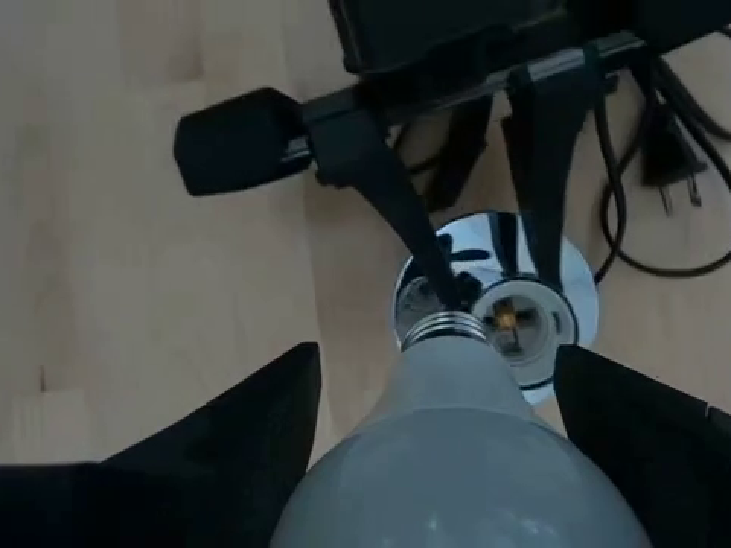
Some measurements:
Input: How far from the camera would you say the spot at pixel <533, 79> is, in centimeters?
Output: 14.9 centimeters
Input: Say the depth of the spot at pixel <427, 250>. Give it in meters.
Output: 0.170 meters
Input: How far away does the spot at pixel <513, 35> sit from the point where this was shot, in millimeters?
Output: 153 millimeters
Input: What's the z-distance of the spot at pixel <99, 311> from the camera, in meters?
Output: 0.268 meters
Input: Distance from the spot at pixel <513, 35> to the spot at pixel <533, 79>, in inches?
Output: 0.7 inches
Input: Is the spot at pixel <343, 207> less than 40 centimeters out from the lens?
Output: yes
